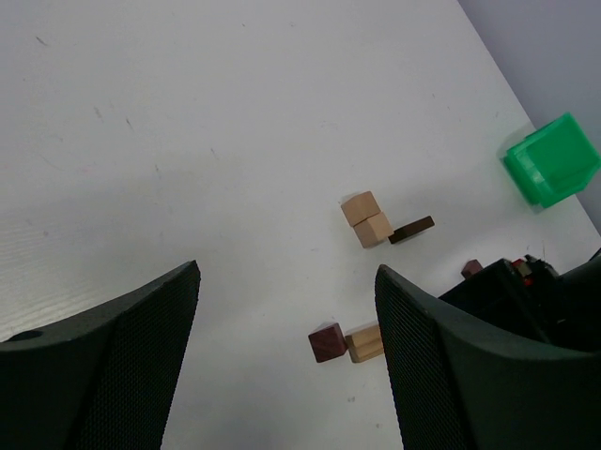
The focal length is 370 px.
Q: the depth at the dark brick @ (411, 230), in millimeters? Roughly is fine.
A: approximately 459 mm
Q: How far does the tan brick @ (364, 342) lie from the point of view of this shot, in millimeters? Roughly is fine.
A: approximately 390 mm
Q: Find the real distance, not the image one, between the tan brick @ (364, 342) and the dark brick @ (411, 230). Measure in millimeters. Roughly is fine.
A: approximately 155 mm
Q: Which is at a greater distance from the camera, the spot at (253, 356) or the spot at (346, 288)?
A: the spot at (346, 288)
